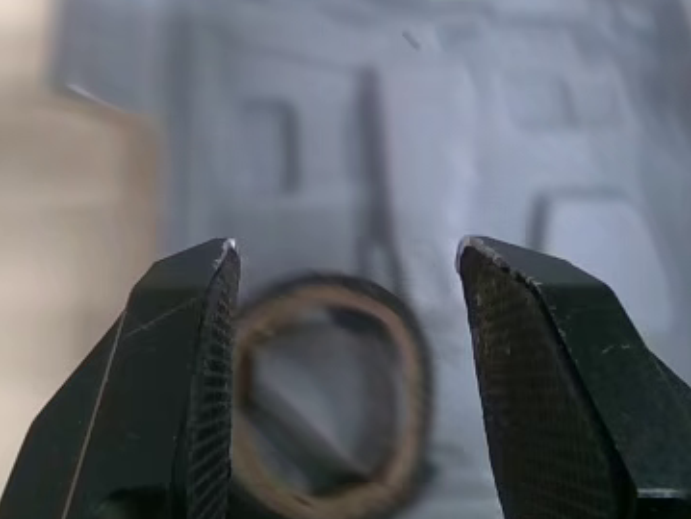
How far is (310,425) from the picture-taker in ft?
0.433

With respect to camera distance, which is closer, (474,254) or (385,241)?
(474,254)

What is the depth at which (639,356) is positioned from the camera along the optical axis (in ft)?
0.229

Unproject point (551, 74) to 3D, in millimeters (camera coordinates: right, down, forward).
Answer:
(46, -42, 169)

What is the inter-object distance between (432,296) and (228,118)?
0.055m

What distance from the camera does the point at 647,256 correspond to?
15.7 centimetres

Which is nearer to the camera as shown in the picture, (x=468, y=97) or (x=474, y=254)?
(x=474, y=254)

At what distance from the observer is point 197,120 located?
0.147 m

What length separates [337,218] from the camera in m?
0.149

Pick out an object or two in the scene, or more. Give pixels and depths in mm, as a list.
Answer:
- tape roll (318, 404): 134 mm

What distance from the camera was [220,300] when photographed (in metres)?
0.084

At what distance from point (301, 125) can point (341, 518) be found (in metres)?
0.077

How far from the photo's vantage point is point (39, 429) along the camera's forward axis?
0.063 m

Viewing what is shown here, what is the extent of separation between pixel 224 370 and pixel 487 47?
4.53 inches

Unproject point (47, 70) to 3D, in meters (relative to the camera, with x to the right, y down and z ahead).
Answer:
(-0.053, -0.034, 0.126)

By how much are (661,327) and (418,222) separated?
52mm

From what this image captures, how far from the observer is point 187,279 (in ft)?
0.258

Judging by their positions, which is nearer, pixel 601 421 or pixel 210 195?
pixel 601 421
